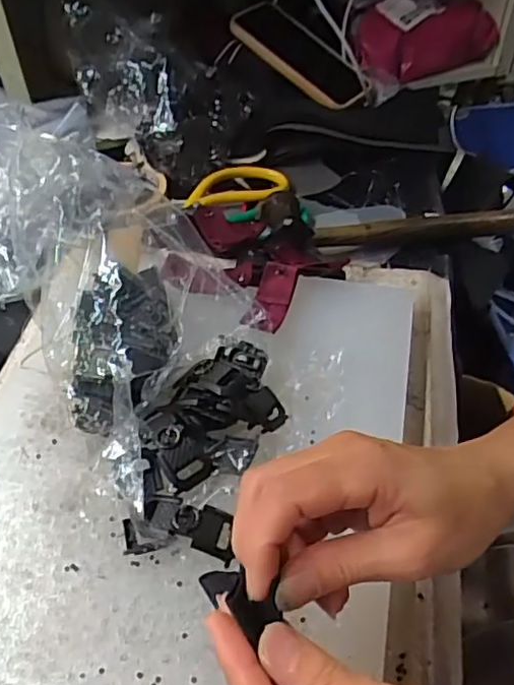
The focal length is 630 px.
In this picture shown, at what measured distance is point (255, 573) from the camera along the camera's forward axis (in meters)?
0.233

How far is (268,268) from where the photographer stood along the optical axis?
1.518 ft

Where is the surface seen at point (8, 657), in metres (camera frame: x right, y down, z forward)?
(-0.119, 0.151, 0.297)

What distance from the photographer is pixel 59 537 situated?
33.9cm

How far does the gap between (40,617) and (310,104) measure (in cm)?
56.1

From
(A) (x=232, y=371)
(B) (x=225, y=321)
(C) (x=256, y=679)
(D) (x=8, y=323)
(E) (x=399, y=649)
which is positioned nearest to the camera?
(C) (x=256, y=679)

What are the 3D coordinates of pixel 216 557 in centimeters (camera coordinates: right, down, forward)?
(-2.1, 11.2, 32.4)

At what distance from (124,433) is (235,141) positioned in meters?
0.397

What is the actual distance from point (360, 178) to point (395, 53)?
7.64 inches

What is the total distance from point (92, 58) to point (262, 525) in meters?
0.574

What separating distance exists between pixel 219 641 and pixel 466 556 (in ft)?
0.347

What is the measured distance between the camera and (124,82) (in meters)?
0.637

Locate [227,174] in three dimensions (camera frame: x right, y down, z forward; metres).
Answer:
(-0.029, -0.163, 0.616)

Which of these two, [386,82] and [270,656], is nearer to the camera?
[270,656]

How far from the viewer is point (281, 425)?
38.3 centimetres

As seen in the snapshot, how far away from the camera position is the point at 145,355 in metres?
0.390

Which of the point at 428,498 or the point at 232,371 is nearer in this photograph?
the point at 428,498

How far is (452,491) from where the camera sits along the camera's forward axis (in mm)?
250

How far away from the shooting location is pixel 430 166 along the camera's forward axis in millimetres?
662

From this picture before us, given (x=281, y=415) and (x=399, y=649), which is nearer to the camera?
(x=399, y=649)

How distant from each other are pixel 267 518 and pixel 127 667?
0.413 ft

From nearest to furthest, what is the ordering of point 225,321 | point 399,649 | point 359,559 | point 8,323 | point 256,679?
point 256,679, point 359,559, point 399,649, point 225,321, point 8,323

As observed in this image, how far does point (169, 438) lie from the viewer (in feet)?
1.178
